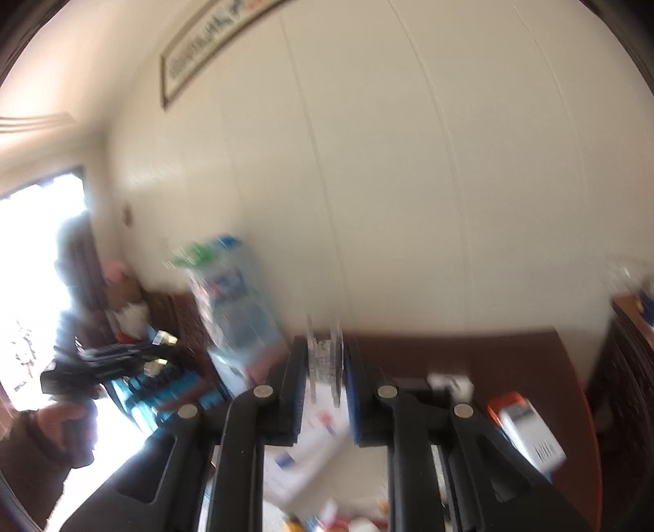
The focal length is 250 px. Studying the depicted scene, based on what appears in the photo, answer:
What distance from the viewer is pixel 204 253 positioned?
790mm

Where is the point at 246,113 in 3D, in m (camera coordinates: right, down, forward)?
(-0.302, -0.626, 0.788)

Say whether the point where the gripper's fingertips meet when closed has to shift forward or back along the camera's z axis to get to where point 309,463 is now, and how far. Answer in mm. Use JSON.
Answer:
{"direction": "forward", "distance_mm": 236}

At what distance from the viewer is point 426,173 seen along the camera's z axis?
58.8 cm

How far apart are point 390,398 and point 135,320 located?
2.33 meters

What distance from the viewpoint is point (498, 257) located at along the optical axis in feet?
1.83

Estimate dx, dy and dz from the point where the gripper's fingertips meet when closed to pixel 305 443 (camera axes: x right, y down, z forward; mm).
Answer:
(-39, 289, 284)

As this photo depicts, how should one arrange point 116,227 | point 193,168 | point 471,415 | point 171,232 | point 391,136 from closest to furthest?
point 471,415 < point 391,136 < point 193,168 < point 171,232 < point 116,227

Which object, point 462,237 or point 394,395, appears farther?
point 462,237

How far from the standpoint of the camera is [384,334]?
75.4 cm

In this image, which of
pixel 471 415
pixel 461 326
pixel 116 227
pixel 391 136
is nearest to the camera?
pixel 471 415

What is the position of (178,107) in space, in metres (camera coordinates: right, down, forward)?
(-0.807, -0.930, 0.976)

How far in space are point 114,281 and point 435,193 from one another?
2684 millimetres

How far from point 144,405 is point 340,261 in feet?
4.66

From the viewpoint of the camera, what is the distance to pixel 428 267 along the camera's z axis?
674 millimetres

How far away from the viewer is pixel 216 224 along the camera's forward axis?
1072 millimetres

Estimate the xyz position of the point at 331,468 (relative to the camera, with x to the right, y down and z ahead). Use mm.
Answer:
(11, 335, 348)

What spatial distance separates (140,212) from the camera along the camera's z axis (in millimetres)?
1539

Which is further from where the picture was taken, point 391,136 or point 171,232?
point 171,232

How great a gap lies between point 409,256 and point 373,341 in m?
0.27

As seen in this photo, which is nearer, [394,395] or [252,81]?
[394,395]

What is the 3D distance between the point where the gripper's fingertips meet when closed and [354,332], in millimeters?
710

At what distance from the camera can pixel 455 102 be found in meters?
0.47

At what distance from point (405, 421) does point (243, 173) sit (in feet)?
3.29

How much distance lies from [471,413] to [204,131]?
127.0cm

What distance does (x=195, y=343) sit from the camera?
1.35m

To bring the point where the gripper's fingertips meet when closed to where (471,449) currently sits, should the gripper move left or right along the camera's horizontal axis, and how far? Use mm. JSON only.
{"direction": "right", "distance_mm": 40}
